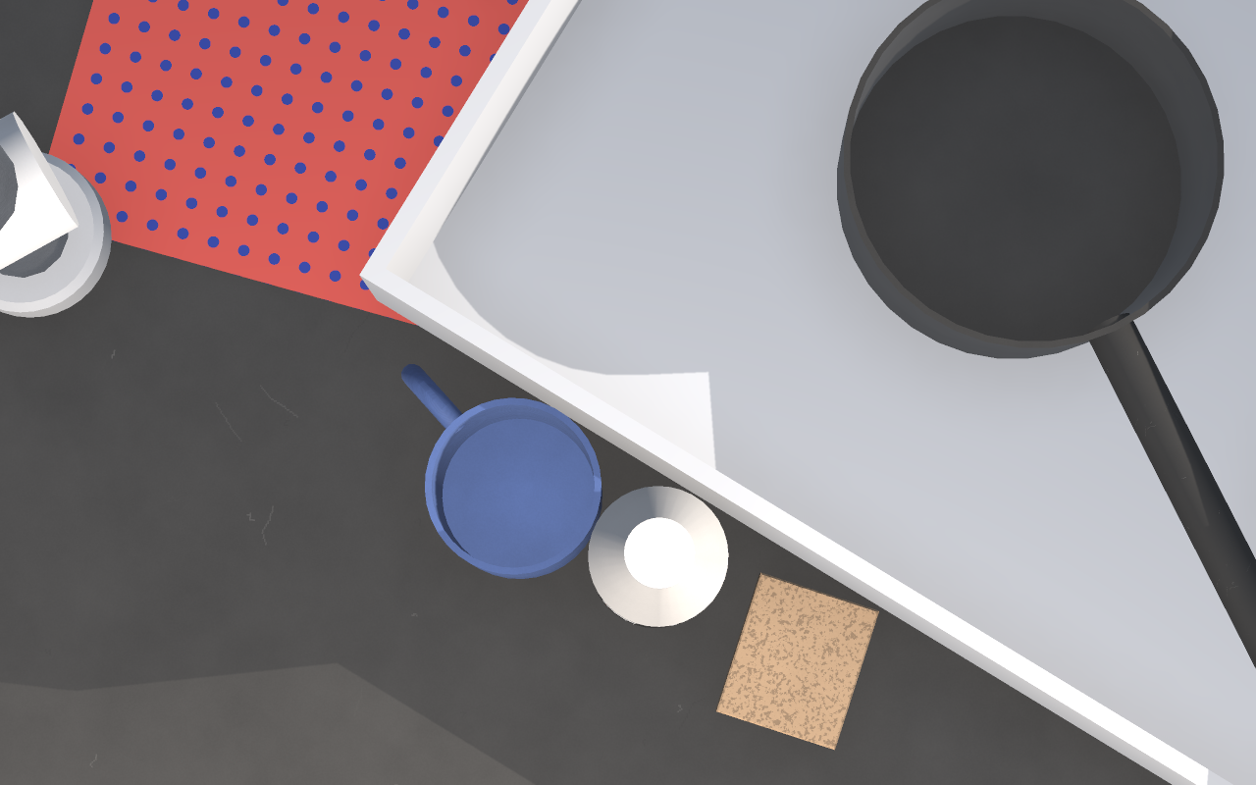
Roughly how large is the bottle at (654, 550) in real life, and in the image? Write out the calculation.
Real size ~ 6.0 cm
Edge pixels: (626, 493), (689, 618)
Size in the image = sqrt((689 - 626)**2 + (618 - 493)**2) = 140 px
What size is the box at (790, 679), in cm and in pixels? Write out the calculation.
Real size ~ 6.6 cm
Edge pixels: (775, 729), (819, 592)
Size in the image = sqrt((819 - 775)**2 + (729 - 592)**2) = 144 px
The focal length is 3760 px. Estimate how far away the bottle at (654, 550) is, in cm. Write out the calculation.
Depth = focal length * real size / size in the image = 3760 * 6.0 / 140 = 161.1 cm
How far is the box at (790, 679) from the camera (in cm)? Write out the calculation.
Depth = focal length * real size / size in the image = 3760 * 6.6 / 144 = 172.3 cm
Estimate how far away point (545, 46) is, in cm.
174.1
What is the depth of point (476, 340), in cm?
164.8
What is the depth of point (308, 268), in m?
1.770
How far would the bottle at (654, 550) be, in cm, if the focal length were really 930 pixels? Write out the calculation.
Depth = focal length * real size / size in the image = 930 * 6.0 / 140 = 39.9 cm
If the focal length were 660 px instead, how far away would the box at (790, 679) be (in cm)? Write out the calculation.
Depth = focal length * real size / size in the image = 660 * 6.6 / 144 = 30.2 cm
